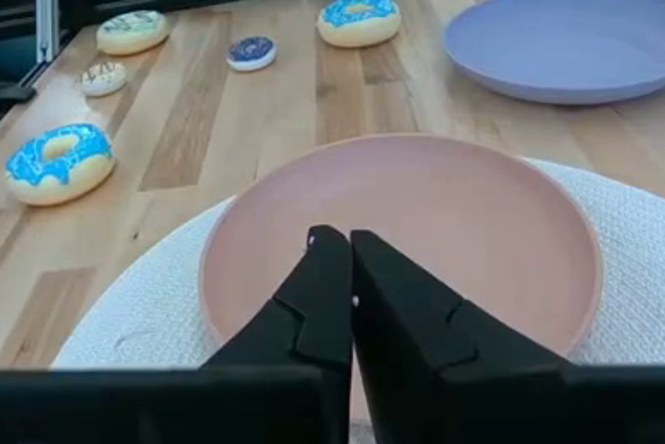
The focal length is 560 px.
remaining stroke from fingertips to the mini blue sprinkled donut at pixel [62, 162] ... 283 mm
the mini blue sprinkled donut at pixel [62, 162] L-R distance from jaws ... Left 178 mm
gripper tip distance to the plate at pixel [554, 45] ... 441 mm
